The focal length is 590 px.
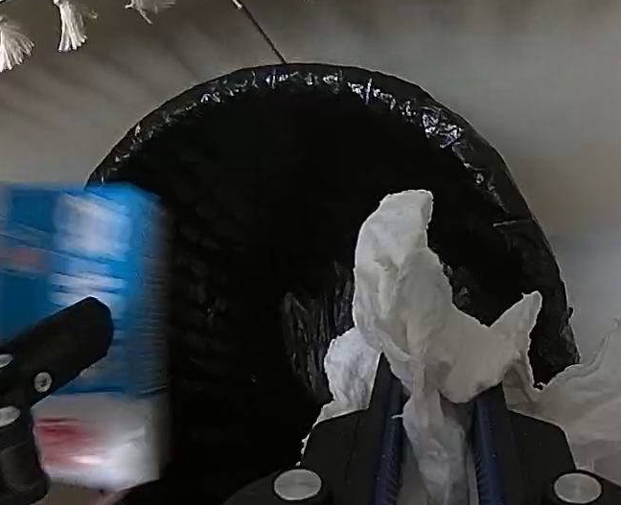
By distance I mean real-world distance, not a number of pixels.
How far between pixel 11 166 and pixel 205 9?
29.0 centimetres

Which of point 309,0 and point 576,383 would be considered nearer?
point 576,383

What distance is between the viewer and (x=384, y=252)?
13.2 cm

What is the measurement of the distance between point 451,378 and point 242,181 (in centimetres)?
28.8

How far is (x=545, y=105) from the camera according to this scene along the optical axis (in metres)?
0.318

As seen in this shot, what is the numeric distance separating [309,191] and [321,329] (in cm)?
15.0

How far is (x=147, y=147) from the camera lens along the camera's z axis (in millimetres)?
317

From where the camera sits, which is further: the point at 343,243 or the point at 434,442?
the point at 343,243

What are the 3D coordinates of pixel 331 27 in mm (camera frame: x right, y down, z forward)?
(6, -101, 253)

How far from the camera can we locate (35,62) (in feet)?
0.899

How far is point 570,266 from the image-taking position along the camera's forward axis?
2.681ft

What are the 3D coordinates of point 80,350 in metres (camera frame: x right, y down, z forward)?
(-0.067, 0.028, 0.160)

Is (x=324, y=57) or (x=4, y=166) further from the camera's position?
(x=4, y=166)

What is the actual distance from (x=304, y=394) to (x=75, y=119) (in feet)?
0.945

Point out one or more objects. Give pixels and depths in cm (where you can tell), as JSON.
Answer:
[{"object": "bin", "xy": [256, 180], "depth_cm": 38.1}, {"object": "crumpled white tissue", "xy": [428, 305]}, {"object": "carton", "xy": [80, 286]}]

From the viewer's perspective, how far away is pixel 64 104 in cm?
33.3

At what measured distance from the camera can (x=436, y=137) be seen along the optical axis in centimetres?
26.2

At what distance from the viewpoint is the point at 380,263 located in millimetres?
131
